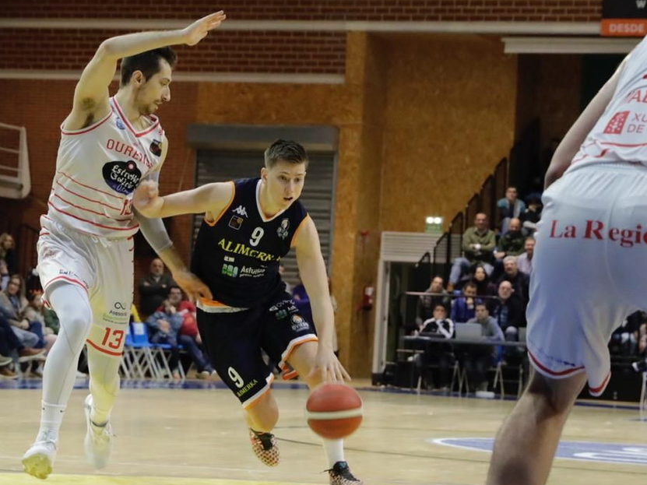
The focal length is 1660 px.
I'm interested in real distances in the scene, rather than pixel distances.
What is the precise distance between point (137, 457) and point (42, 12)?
2200 cm

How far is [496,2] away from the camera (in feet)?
91.5

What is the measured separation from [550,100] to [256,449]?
24.1 meters

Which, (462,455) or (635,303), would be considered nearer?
(635,303)

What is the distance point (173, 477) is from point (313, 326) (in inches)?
41.9

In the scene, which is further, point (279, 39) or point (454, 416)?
point (279, 39)

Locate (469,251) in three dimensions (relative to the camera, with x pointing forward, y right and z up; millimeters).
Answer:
(26327, 2292, -133)

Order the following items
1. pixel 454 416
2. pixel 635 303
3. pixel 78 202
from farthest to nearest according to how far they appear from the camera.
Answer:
pixel 454 416 > pixel 78 202 > pixel 635 303

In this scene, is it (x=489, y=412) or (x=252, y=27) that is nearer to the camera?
(x=489, y=412)

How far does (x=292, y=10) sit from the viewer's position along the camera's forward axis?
95.0 feet

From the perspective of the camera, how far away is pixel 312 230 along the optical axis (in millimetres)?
7704

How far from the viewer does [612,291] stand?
3903 millimetres

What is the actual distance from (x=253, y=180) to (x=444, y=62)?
23.0 meters

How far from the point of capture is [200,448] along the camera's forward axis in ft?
33.0

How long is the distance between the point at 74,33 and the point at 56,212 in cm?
2294

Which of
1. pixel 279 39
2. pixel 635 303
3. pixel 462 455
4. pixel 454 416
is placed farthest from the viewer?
pixel 279 39

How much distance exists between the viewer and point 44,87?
3011 centimetres

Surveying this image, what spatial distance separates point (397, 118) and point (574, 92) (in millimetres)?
3446

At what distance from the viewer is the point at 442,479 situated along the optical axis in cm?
870

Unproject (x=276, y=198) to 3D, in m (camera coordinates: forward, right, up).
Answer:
(7.57, -0.22, 0.20)

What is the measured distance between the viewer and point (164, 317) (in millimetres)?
24262

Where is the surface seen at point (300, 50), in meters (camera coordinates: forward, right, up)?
(28.93, -0.40, 3.36)

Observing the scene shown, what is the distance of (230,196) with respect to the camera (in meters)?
7.66
